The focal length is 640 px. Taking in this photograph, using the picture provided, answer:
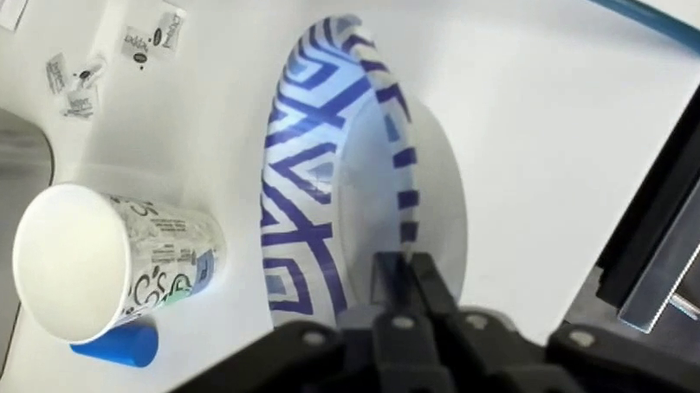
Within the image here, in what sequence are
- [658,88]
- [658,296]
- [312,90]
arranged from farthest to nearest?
[658,296], [658,88], [312,90]

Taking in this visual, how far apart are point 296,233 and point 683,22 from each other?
9.43 inches

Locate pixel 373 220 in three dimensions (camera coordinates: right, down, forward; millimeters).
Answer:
(7, 7, 185)

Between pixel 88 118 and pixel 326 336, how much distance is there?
414 mm

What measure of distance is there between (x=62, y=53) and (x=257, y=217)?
21.8 cm

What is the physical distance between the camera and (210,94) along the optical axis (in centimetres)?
43.5

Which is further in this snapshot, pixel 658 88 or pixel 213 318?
pixel 213 318

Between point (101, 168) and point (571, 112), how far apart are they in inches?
12.81

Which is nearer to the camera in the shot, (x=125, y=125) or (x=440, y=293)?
(x=440, y=293)

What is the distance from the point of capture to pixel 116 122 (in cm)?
46.3

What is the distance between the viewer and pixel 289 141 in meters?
0.214

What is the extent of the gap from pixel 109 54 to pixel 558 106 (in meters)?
0.317

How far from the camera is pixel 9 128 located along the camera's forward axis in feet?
1.510

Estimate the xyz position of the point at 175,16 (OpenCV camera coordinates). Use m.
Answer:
(-0.124, -0.128, 0.447)

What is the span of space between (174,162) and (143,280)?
0.130m

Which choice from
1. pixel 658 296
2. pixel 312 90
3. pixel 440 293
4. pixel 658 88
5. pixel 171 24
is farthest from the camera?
pixel 171 24

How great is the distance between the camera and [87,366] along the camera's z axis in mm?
461

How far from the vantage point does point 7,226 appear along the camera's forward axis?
1.472ft

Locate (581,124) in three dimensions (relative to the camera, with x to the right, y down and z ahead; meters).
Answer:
(0.121, -0.038, 0.351)

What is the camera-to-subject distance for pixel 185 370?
0.431 metres

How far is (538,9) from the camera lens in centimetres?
36.1

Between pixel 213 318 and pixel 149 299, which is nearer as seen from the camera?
pixel 149 299

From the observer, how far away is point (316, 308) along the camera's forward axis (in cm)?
20.6
